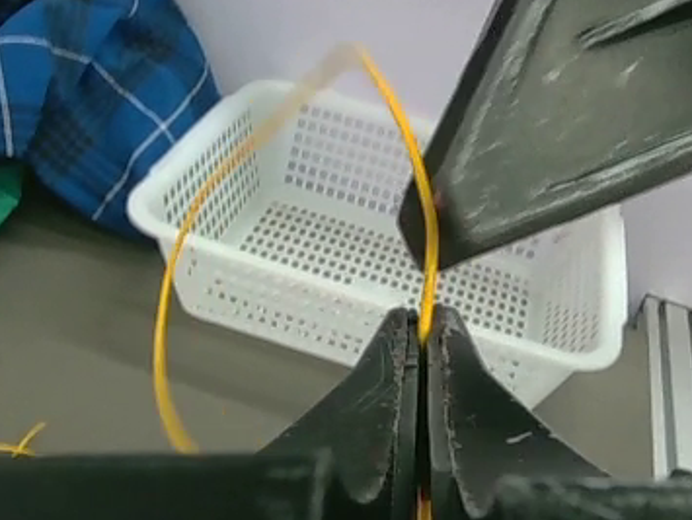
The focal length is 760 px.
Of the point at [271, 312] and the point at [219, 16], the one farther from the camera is the point at [219, 16].
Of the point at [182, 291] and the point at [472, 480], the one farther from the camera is the point at [182, 291].
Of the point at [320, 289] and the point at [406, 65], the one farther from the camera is the point at [406, 65].
